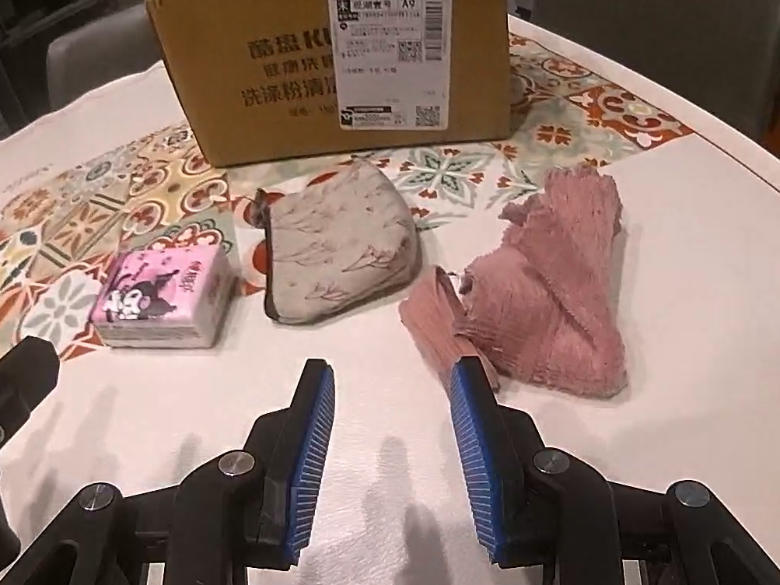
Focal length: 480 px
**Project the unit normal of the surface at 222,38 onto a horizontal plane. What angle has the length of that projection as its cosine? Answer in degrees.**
roughly 1 deg

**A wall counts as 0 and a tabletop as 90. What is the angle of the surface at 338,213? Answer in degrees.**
roughly 62 deg

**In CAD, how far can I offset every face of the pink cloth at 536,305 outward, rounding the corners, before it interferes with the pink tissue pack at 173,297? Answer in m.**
roughly 0.119 metres

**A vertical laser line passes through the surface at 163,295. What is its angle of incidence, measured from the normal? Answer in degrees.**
roughly 5 deg

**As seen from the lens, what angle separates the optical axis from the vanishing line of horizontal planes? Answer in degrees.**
roughly 48 deg

